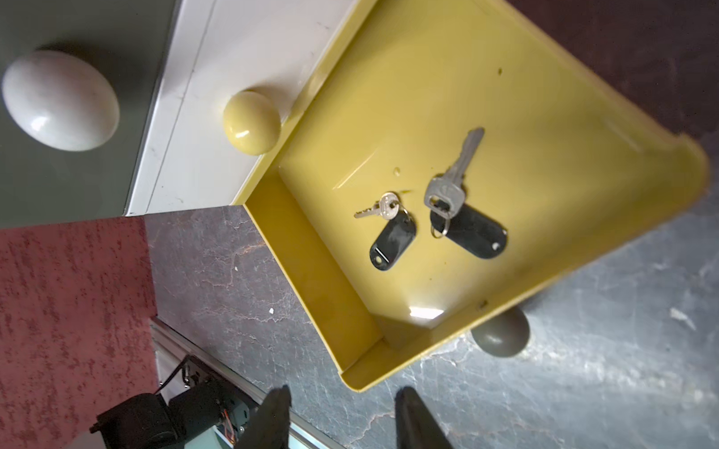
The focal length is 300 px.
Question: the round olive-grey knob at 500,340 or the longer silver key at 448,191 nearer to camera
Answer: The round olive-grey knob

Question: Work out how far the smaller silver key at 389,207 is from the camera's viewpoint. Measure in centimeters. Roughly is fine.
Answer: 23 cm

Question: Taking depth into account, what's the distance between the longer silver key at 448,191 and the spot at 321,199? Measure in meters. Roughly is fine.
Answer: 0.11 m

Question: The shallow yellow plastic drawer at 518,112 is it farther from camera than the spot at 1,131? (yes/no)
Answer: Yes

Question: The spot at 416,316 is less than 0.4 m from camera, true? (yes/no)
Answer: Yes

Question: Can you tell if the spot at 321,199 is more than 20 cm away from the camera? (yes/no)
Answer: Yes

